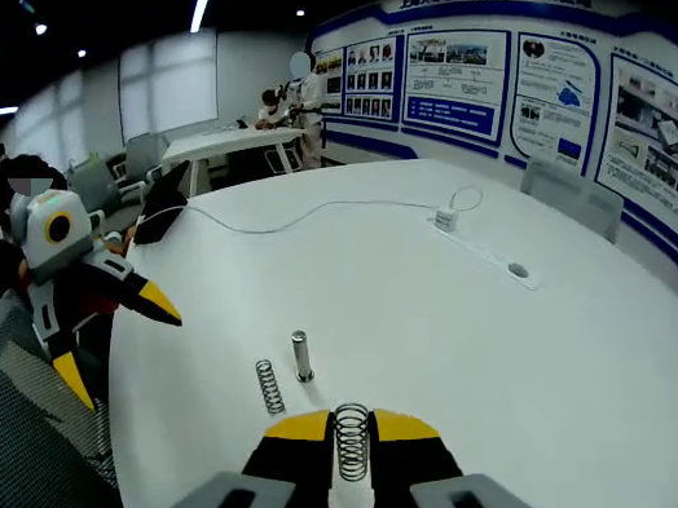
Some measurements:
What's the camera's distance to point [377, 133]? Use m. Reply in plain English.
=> It's 3.13 m away.
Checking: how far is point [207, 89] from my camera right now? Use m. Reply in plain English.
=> Close to 3.43 m.
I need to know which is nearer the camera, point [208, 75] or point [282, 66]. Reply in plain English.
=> Point [208, 75] is nearer the lens.
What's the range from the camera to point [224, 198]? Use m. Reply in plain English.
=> 0.66 m, roughly.
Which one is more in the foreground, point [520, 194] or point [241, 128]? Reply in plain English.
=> Point [520, 194] is in front.
